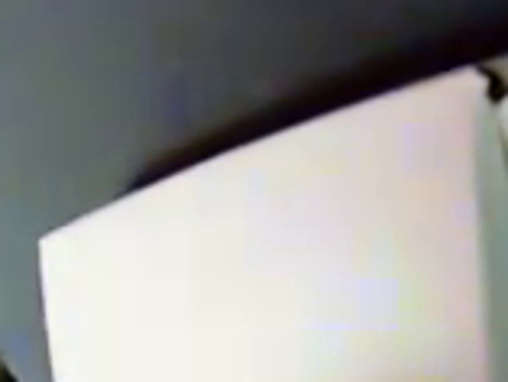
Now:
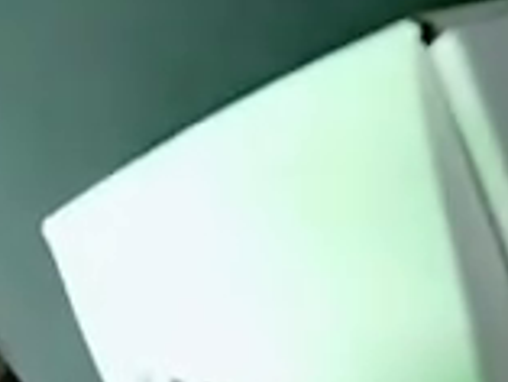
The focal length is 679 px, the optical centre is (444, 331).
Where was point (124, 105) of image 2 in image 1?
[127, 119]
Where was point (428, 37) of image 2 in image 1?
[496, 92]
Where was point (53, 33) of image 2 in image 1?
[49, 43]
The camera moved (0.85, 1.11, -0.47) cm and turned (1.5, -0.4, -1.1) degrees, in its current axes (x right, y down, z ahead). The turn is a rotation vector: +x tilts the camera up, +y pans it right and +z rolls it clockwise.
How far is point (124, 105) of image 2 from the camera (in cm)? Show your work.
Match in image 1: (127, 119)
Lens distortion: too large to triangulate
Depth ≈ 20.8 cm
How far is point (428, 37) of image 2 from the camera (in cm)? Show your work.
Match in image 1: (496, 92)
Lens distortion: too large to triangulate
Depth ≈ 8.7 cm
